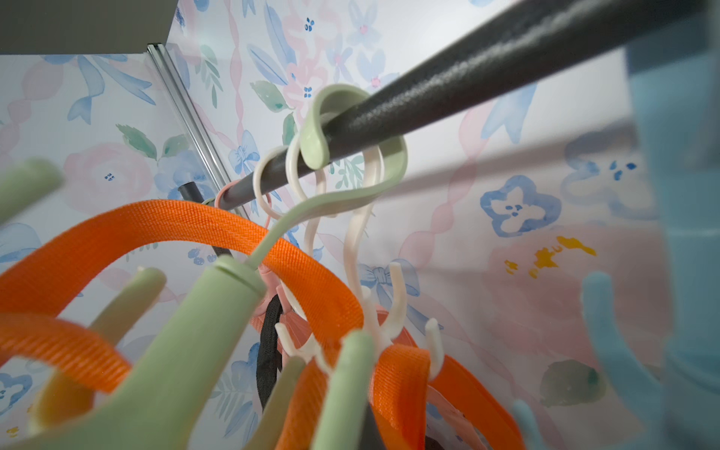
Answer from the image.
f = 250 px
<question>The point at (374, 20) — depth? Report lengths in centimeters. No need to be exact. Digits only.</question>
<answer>27</answer>
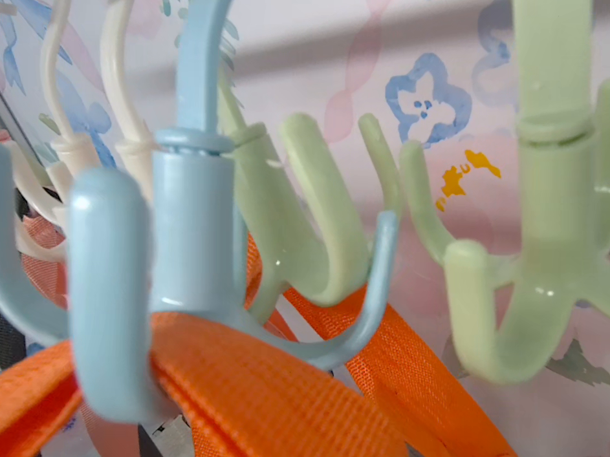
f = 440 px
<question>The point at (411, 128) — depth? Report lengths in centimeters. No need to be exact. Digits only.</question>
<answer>32</answer>
